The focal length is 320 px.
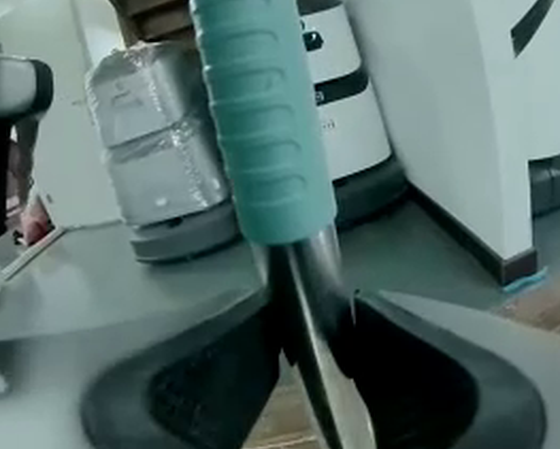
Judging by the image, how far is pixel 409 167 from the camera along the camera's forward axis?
136.1 cm

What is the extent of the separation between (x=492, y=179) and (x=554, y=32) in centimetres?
59.2

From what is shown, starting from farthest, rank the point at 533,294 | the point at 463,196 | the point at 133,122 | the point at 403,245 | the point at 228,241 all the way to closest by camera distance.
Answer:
the point at 228,241 → the point at 133,122 → the point at 403,245 → the point at 463,196 → the point at 533,294

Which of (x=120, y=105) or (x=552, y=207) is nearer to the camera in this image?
(x=552, y=207)

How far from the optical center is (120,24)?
1.850 metres

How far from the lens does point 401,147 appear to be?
1364 mm

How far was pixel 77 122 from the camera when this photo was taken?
88.88 inches

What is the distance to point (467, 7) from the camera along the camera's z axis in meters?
0.524

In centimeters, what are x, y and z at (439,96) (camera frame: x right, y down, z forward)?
(48.1, -36.6, 83.5)

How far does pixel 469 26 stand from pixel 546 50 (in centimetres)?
48.0

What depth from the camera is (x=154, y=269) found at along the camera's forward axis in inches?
66.78

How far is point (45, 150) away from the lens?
2398 mm

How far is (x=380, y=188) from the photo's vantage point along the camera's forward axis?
1.357 meters

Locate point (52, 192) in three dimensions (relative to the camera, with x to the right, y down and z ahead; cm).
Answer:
(-199.8, -17.5, 259.5)

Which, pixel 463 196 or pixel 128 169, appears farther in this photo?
pixel 128 169

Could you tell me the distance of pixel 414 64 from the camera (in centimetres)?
91.2

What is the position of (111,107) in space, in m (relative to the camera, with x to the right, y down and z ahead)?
(-0.799, -0.502, 1.364)

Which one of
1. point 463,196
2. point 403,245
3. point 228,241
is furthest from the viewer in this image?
point 228,241

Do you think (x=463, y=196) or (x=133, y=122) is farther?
(x=133, y=122)

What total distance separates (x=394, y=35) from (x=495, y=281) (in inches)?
35.30

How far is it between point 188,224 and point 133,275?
0.451 m

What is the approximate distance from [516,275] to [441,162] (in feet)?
1.435

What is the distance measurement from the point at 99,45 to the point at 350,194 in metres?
2.369
